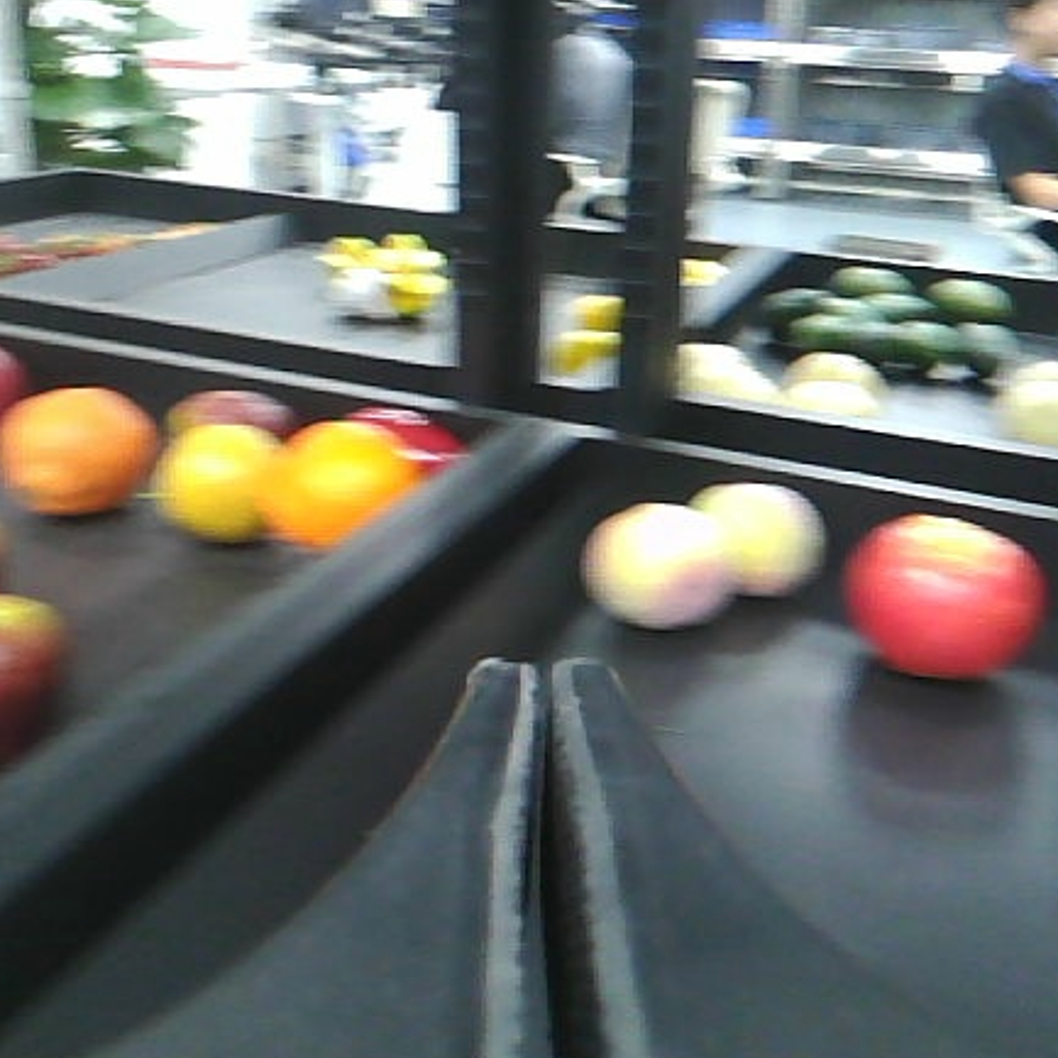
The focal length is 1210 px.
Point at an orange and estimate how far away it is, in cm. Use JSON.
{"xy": [72, 450], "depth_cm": 83.7}
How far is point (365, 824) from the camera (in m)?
0.54
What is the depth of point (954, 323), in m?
1.48
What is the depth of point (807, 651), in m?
0.74
